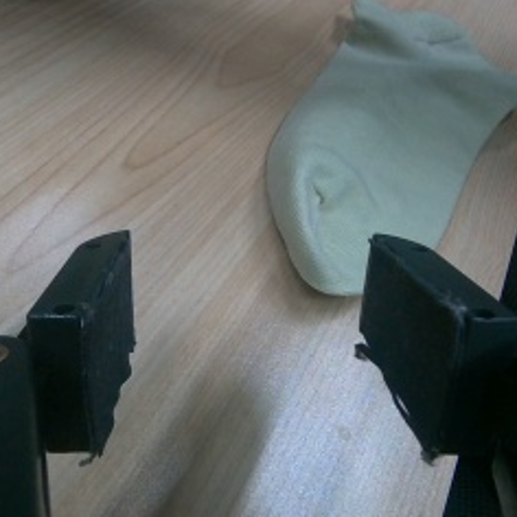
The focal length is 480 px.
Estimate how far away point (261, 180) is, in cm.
16.4
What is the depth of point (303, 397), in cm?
12.6
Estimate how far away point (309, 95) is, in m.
0.194
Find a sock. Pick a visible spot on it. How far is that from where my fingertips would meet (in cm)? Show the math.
Where the fingertips would meet: pixel (246, 286), depth ≈ 11.4 cm
Sock: pixel (401, 110), depth ≈ 19.8 cm
Ahead = object depth − fingertip depth = 19.8 − 11.4 = 8.4 cm
Right of the fingertips ≈ 7.2 cm
Down from the fingertips ≈ -6.8 cm
Distance = √(ahead² + right² + down²) = √(8.4² + 7.2² + (-6.8)²) = 13.0 cm
